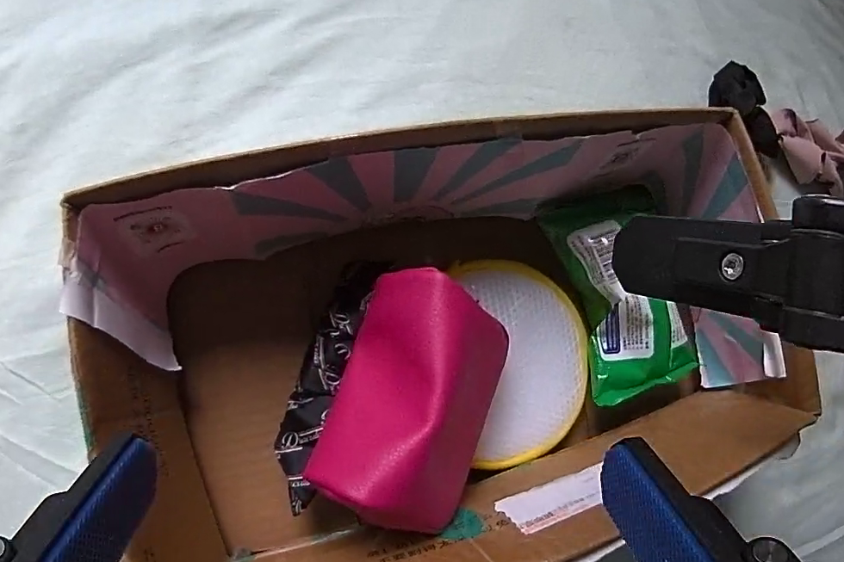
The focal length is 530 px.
To end up at the pink pouch, should the green wipes pack be nudged left or right? -> Left.
is a 2 inches opening between the fingers wide enough for the pink pouch? Reply YES or NO. -> NO.
